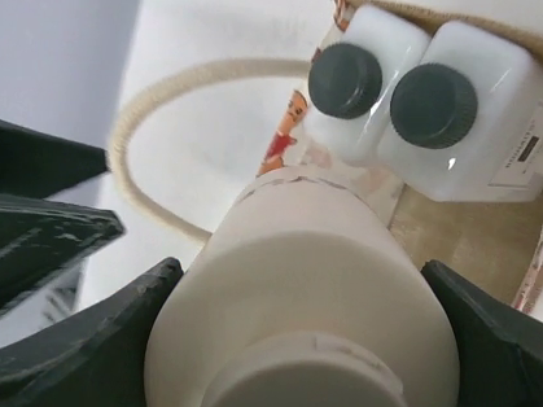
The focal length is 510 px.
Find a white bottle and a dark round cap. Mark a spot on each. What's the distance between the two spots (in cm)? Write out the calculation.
White bottle: pixel (302, 372), depth ≈ 7.7 cm
Dark round cap: pixel (346, 74), depth ≈ 23.8 cm
Offset in the image plane ≈ 9.0 cm
Depth offset = 23.8 - 7.7 = 16.1 cm
Straight-line distance = √(offset in the image plane² + depth offset²) = √(9.0² + 16.1²) = 18.4 cm
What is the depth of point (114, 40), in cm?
68.6
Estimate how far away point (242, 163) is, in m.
0.530
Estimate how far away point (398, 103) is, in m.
0.219
